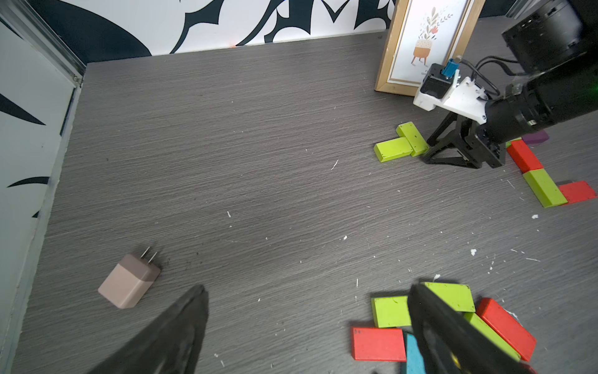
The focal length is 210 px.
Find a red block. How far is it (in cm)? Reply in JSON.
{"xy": [378, 344], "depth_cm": 24.0}
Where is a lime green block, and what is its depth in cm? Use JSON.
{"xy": [538, 179], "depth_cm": 34.8}
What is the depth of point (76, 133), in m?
0.362
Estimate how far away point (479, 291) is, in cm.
28.2
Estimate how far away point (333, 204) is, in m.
0.326
